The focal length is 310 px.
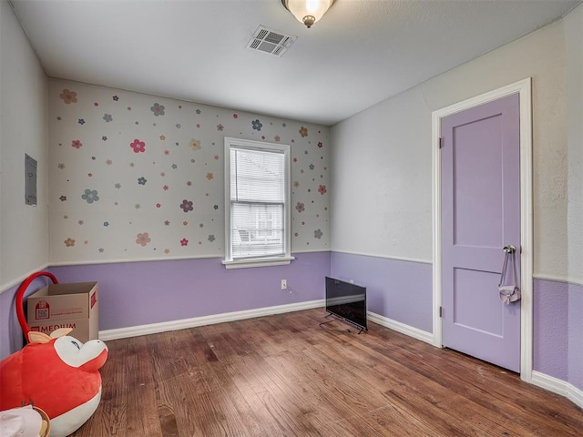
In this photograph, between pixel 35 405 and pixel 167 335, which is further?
pixel 167 335

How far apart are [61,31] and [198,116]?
1472 mm

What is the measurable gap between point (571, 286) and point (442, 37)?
1.96 m

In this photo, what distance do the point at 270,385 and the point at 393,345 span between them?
1.32m

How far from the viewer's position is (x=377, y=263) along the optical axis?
11.9 ft

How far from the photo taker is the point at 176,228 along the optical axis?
347 cm

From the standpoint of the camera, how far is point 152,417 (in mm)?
1913

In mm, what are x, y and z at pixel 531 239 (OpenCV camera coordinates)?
(1739, 155, 2258)

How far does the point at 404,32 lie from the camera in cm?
228

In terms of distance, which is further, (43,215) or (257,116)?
(257,116)

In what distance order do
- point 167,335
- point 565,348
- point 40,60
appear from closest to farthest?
1. point 565,348
2. point 40,60
3. point 167,335

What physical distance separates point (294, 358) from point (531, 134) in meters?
2.56

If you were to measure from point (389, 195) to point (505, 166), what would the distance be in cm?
120

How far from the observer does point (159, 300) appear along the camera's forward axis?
338 centimetres

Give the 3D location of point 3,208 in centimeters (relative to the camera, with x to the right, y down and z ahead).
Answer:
(-173, -6, 187)

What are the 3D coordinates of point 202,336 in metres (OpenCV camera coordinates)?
(-0.92, 1.23, 3.24)

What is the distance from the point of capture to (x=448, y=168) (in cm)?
284

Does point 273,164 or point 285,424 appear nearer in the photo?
point 285,424

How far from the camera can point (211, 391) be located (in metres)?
2.21

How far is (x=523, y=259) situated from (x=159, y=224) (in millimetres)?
3337

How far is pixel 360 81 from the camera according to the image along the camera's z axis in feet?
10.1

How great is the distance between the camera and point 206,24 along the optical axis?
2184 millimetres

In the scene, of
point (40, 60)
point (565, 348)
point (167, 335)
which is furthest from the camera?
point (167, 335)
